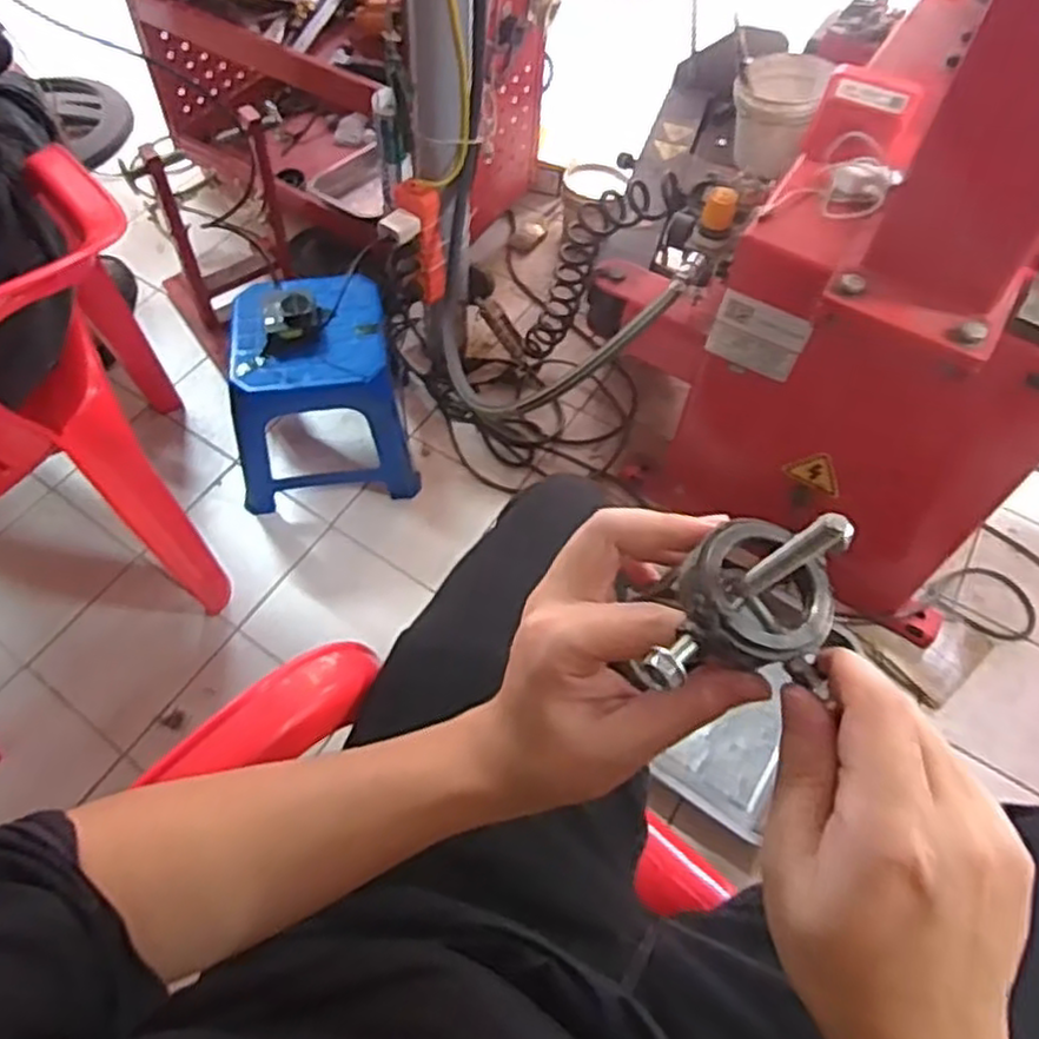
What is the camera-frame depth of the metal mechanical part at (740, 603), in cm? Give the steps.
Edge pixels: (626, 675), (849, 522)
Actual size across the view ≈ 9.0 cm
Size in the image = √((849 − 626)² + (675 − 522)²) = 270 px
Focal length ≈ 810 px
Distance = focal length × actual size / size in the image = 810 × 9.0 / 270 = 27.0 cm
